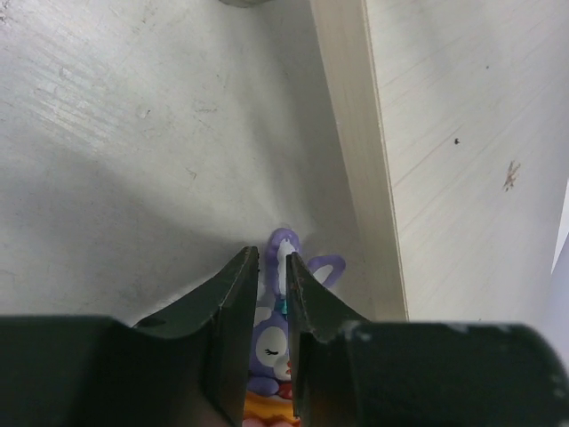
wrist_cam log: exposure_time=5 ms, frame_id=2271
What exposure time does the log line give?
5 ms
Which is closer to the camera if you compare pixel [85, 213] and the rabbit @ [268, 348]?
Pixel [85, 213].
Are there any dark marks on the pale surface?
Yes, there are a few dark specks and scuffs on it.
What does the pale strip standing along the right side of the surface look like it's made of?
Possibly painted wood or plastic
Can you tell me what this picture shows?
A dark two-fingered gripper is over a small purple toy-like figure with long ears, on a scuffed pale surface beside a raised light-coloured strip.
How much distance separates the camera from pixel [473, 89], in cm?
11.6 centimetres.
